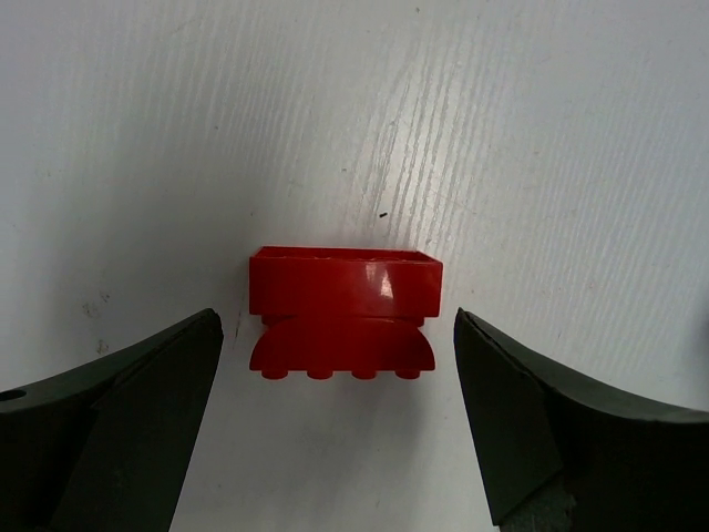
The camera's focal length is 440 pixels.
Q1. please estimate depth for the surface at x=625, y=112
Tell me briefly.
A1. Roughly 17.3 cm.

Q2. Give the 3D distance separating the surface at x=622, y=308 and the surface at x=439, y=92. Tell me briefly.
A2. ~12.1 cm

Q3. Please tell me the depth of the surface at x=439, y=92 as seen from the camera. Answer in a sentence.
A3. It's about 16.5 cm away.

Q4. How far away does the surface at x=82, y=388 sit from the point where this was shot? Tell me briefly.
A4. Roughly 8.0 cm.

Q5. How big is the depth gap between the surface at x=622, y=308 and the surface at x=171, y=38? Answer in a sentence.
A5. It's 3.4 cm deeper.

Q6. What depth would a depth sensor at the camera report for the surface at x=506, y=406? Answer in a sentence.
A6. The depth is 9.9 cm.

Q7. Looking at this photo, what's the depth of the surface at x=65, y=405? Answer in a sentence.
A7. Its depth is about 7.1 cm.

